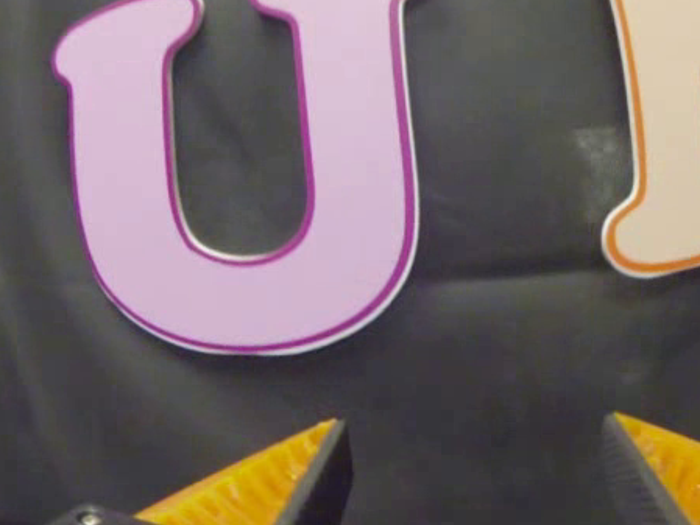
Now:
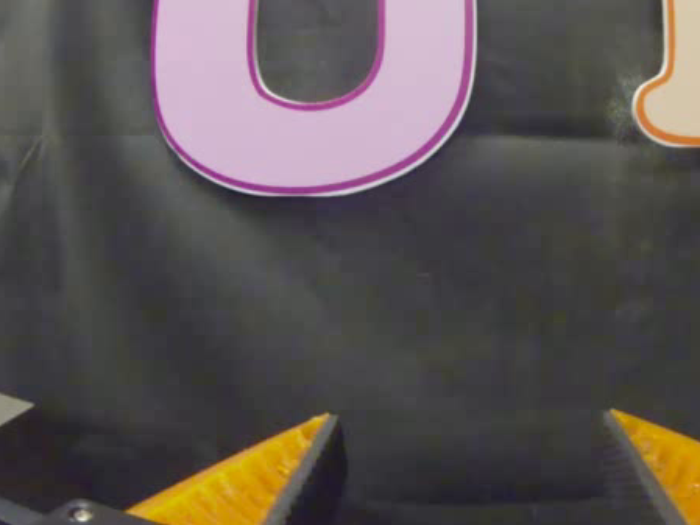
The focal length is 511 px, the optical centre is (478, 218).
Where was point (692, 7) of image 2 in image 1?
[661, 104]
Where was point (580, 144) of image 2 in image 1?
[548, 278]
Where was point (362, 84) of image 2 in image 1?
[297, 235]
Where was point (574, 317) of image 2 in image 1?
[562, 449]
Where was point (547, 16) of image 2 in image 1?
[497, 132]
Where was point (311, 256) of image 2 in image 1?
[274, 411]
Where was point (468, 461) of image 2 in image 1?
out of view
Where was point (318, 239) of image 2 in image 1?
[279, 395]
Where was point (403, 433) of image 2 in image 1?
out of view
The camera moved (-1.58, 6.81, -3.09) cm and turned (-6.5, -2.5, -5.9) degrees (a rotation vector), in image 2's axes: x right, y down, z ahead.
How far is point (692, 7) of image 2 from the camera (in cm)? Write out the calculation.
Same point in image 1: (661, 104)
Lens distortion: too large to triangulate
Estimated depth ~ 30.5 cm
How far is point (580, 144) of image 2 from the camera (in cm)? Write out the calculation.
Same point in image 1: (548, 278)
Lens distortion: too large to triangulate
Estimated depth ~ 33.5 cm
